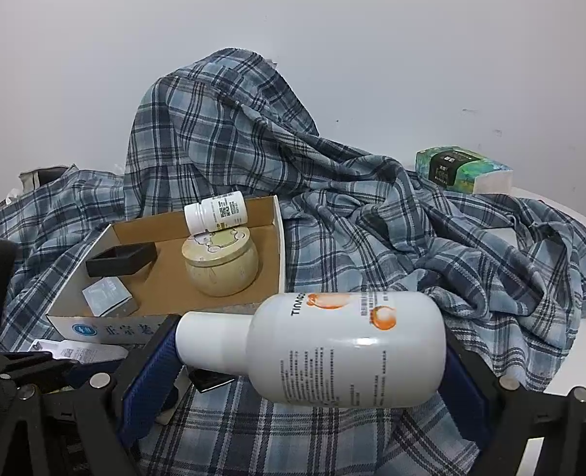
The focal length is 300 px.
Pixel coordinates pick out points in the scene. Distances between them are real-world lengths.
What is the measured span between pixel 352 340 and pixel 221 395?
15.2cm

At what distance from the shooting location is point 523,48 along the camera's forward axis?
0.358 m

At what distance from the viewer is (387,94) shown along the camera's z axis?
17.70 inches

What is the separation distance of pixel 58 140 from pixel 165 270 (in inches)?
19.86

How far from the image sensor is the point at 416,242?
0.296m

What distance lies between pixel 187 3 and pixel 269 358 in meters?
0.553

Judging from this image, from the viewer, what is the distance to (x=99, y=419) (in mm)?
51

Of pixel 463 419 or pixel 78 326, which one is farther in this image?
pixel 78 326

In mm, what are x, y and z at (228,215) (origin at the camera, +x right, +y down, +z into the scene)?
(-60, -21, 271)

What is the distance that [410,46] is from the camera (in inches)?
15.72

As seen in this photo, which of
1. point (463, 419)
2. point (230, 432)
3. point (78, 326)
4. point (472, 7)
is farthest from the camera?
point (472, 7)

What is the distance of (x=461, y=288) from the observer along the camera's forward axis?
19.9cm

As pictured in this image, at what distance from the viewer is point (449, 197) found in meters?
0.339

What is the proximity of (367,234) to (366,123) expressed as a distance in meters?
0.265

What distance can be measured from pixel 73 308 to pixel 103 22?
1.708 ft

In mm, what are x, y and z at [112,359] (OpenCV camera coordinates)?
(-147, 99, 197)

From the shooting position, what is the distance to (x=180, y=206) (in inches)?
15.70

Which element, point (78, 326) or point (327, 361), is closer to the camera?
point (327, 361)

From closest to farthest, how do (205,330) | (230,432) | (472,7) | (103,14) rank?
(205,330) → (230,432) → (472,7) → (103,14)

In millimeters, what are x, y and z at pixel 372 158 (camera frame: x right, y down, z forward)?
(96, -96, 343)

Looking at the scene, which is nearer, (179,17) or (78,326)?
(78,326)

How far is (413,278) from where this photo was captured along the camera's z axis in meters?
0.216

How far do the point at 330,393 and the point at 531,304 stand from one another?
201mm
